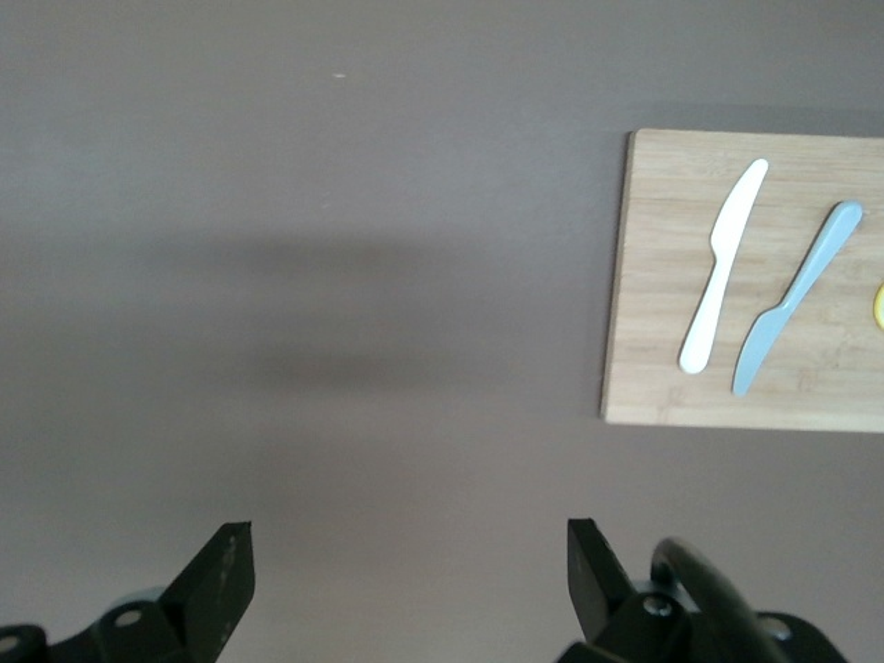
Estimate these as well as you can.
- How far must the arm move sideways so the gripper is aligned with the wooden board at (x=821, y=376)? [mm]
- Roughly 331mm to the right.
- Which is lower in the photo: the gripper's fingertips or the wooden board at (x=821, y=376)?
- The gripper's fingertips are lower in the photo.
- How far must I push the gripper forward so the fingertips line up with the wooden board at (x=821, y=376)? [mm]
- It's 281mm.
